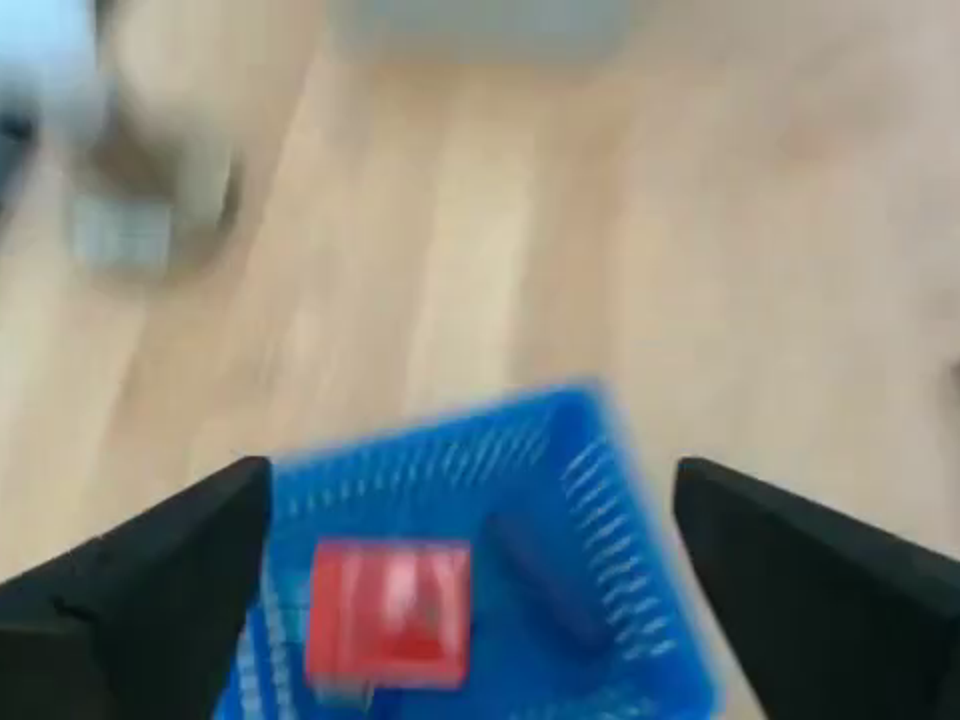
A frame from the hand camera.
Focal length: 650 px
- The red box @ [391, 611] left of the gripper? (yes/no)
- yes
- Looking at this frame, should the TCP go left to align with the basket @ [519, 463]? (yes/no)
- no
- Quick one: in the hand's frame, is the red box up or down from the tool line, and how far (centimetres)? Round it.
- down: 10 cm
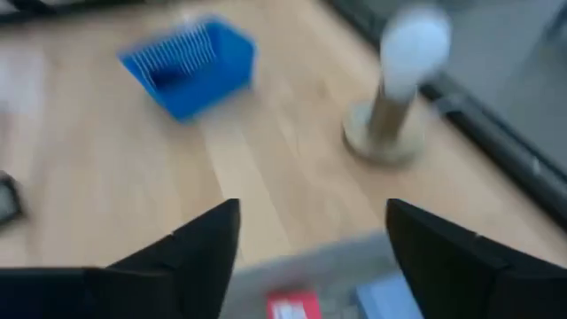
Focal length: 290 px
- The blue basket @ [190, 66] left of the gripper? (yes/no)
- yes
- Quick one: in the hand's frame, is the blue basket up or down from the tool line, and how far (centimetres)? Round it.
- up: 4 cm
